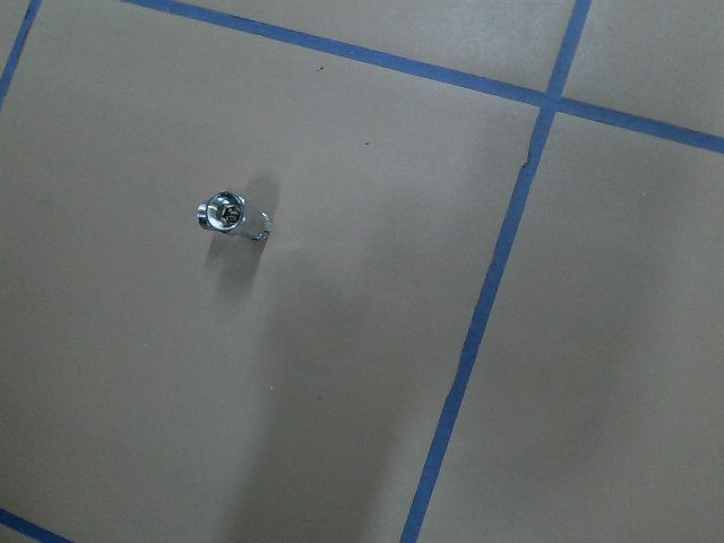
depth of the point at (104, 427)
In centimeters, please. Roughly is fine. The camera is separated from the point at (104, 427) by 37 centimeters.
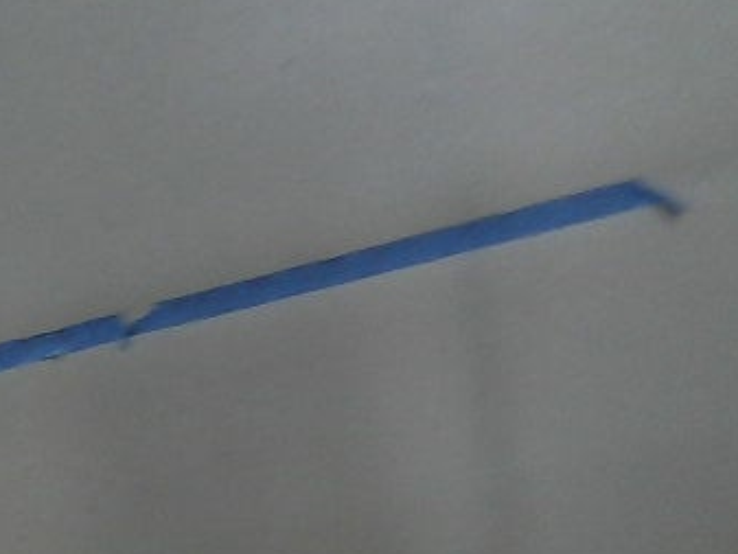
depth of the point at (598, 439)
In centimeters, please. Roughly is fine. The camera is separated from the point at (598, 439) by 34 centimeters.
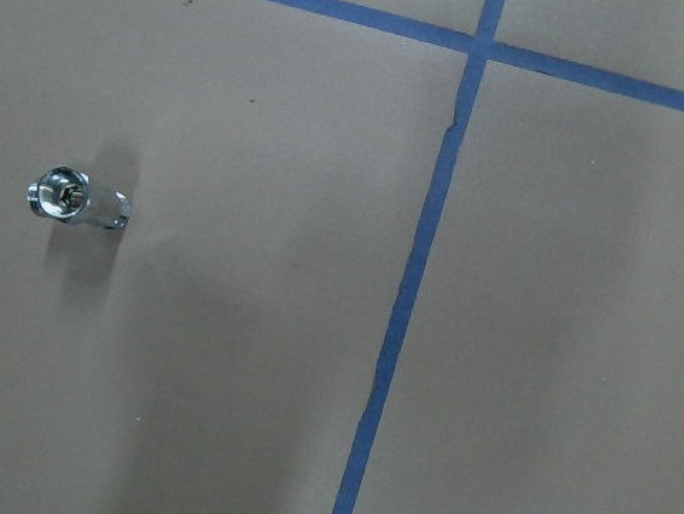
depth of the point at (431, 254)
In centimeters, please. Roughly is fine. The camera is separated from the point at (431, 254) by 35 centimeters.
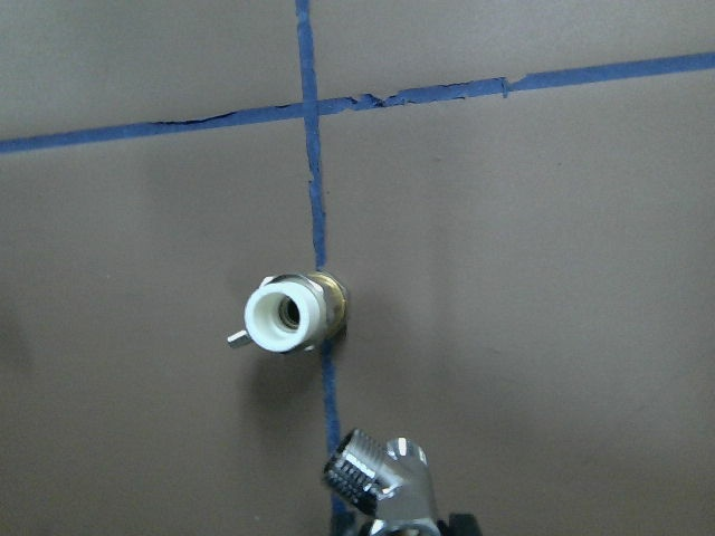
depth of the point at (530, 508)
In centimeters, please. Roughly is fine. The camera is separated from the point at (530, 508) by 32 centimeters.
